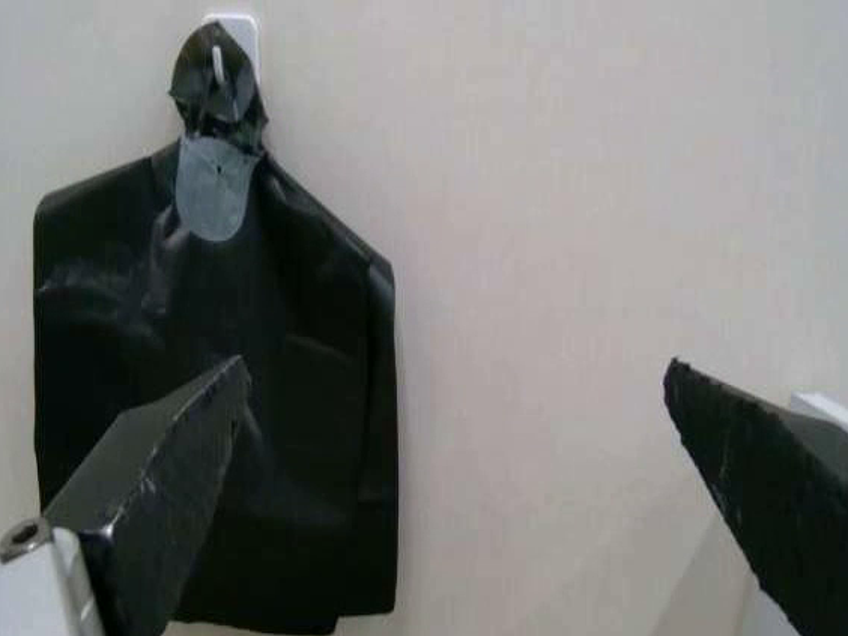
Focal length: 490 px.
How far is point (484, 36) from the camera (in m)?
0.439
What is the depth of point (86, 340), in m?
0.428
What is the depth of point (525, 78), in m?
0.445
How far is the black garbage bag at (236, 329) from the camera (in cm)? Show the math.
True span ≈ 31.6 cm
Opposite edges: (35, 331), (393, 328)
Span in pixels = √((393 - 35)² + (331 - 328)²) = 358 px
Distance = focal length × true span / span in pixels = 490 × 31.6 / 358 = 43.3 cm
